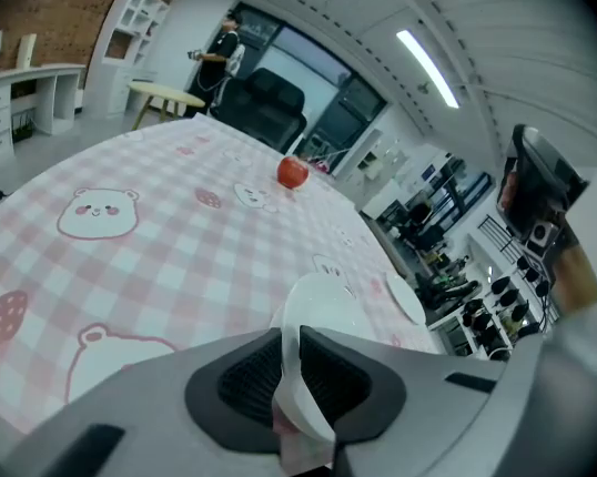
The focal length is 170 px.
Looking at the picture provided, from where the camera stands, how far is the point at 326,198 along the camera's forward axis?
0.589 m

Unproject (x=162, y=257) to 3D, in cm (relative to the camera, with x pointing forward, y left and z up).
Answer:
(12.3, 12.1, -1.6)

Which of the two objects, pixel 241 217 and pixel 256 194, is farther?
pixel 256 194

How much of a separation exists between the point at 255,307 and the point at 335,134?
4242 millimetres

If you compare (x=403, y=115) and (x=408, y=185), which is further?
(x=408, y=185)

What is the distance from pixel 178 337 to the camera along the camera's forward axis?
3.60 inches

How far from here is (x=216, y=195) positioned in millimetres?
232

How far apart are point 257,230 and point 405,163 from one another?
14.215 feet

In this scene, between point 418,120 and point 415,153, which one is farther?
point 415,153

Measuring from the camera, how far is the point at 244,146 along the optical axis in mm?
483

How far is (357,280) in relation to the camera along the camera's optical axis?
305 mm

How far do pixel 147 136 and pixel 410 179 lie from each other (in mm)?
5346

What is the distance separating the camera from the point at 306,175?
42.4 cm

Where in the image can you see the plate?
(322, 308)

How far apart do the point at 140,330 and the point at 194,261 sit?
7.7 centimetres

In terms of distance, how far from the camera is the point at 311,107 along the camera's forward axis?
9.987 feet

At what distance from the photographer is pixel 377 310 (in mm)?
275

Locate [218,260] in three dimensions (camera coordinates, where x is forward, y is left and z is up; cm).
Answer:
(16.0, 8.2, -2.2)
